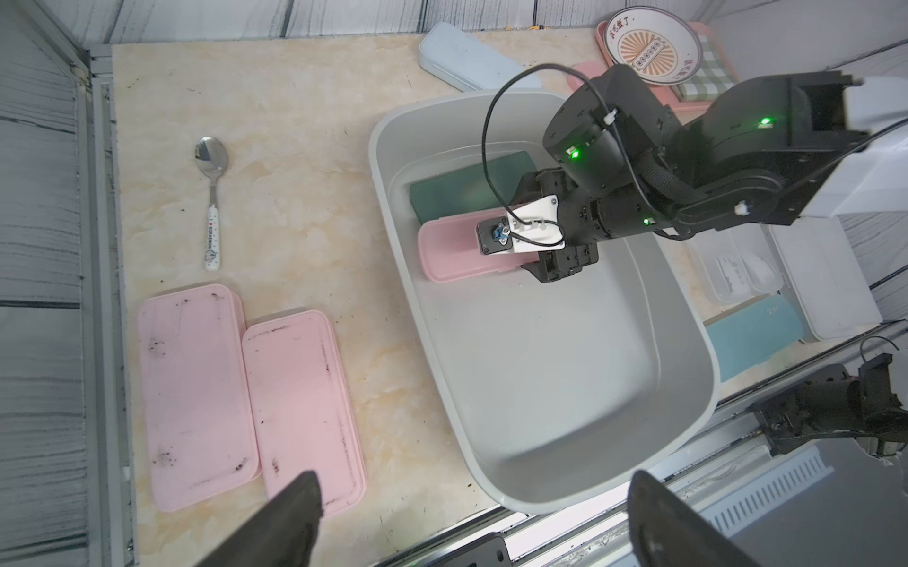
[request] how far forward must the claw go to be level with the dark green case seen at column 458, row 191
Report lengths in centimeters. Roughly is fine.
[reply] ~39 centimeters
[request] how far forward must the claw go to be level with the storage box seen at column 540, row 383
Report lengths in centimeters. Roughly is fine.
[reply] ~25 centimeters
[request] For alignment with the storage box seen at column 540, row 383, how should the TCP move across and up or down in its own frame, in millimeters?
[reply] 96 millimeters right / 183 millimeters down
